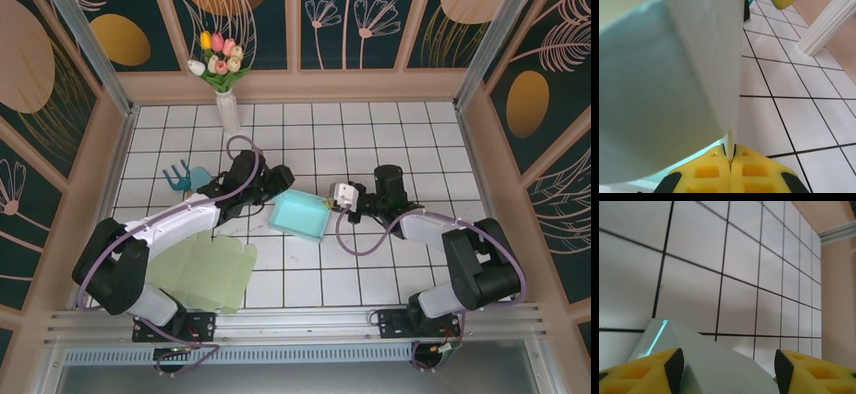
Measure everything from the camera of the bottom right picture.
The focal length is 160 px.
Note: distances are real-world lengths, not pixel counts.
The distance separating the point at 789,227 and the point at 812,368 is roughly 472 millimetres.
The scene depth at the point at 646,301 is 187 millimetres.
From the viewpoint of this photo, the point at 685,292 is 222 millimetres away.
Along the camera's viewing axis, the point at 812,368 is 69 millimetres out.
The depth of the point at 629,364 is 71 millimetres.
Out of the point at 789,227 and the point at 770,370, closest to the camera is the point at 770,370.
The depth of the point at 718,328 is 257 millimetres.
